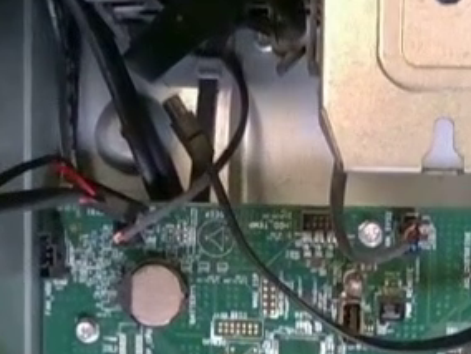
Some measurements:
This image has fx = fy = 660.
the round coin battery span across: 23 millimeters
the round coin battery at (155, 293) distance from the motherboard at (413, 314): 85 millimeters
